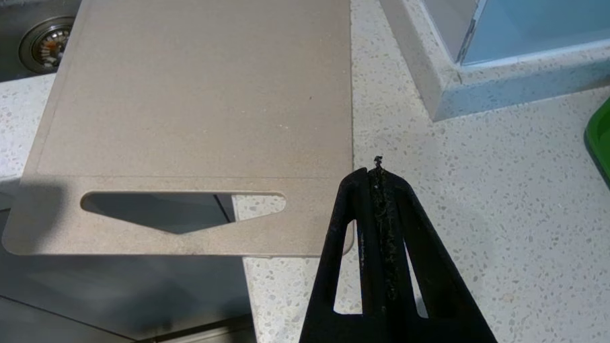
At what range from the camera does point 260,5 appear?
0.400 m

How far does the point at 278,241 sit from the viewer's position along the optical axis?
299 mm

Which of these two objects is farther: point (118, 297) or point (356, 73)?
point (118, 297)

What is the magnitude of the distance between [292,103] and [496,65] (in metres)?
0.159

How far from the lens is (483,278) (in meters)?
0.273

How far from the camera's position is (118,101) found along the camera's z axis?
36.4cm

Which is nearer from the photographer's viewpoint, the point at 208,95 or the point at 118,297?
the point at 208,95

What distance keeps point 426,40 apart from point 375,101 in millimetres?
60

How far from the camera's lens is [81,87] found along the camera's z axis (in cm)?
37.3

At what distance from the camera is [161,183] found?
0.328m

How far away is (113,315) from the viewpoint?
78.4 centimetres

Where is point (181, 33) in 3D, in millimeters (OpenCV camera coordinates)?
(-108, -120, 393)

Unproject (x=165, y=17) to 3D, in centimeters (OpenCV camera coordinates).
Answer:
(-12.4, -13.7, 40.3)

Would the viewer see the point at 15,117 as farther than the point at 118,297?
No

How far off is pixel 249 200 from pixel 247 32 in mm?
157

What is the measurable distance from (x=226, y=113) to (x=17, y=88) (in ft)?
0.612

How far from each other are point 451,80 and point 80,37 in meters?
0.321

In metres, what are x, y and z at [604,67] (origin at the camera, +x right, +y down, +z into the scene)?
(0.241, -0.084, 0.337)

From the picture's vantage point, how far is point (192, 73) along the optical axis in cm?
37.1

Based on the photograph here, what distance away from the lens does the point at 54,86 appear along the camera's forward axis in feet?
1.233

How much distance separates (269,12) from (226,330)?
3.027 ft
